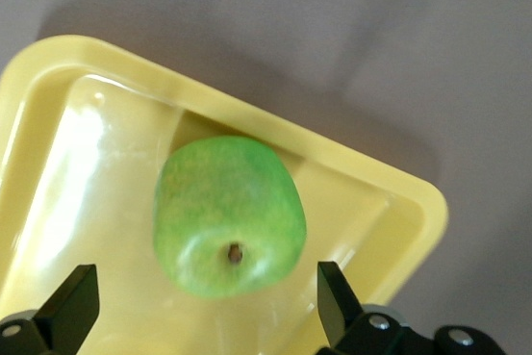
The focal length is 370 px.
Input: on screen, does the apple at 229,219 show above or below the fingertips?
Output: above
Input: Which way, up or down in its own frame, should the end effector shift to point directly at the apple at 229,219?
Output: up
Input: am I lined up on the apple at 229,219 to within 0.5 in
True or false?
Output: false
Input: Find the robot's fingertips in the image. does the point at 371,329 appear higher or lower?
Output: lower
